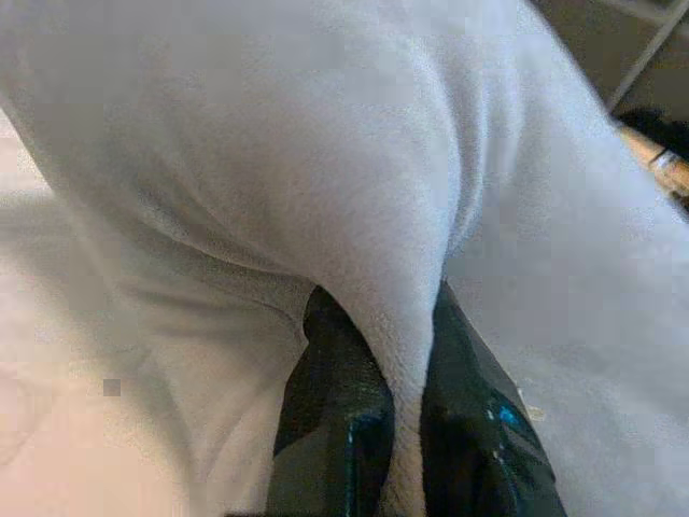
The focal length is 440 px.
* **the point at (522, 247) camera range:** 10.6 cm
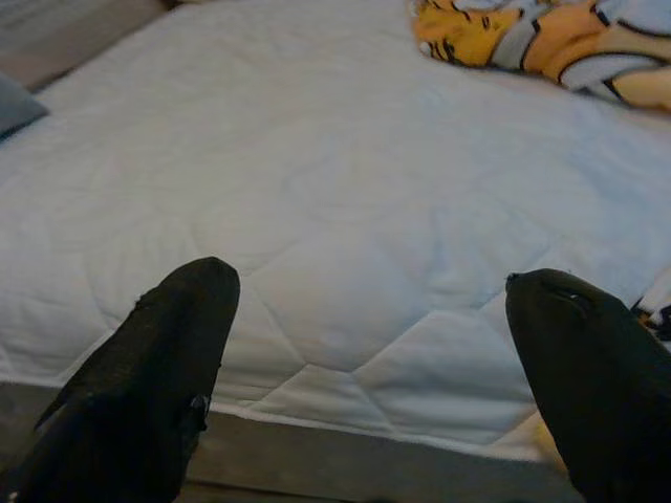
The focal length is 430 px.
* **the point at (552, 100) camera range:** 47.5 cm
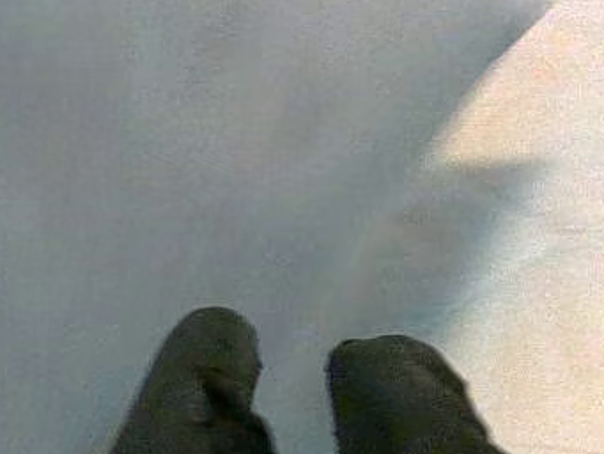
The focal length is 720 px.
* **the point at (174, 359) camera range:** 8.0 cm
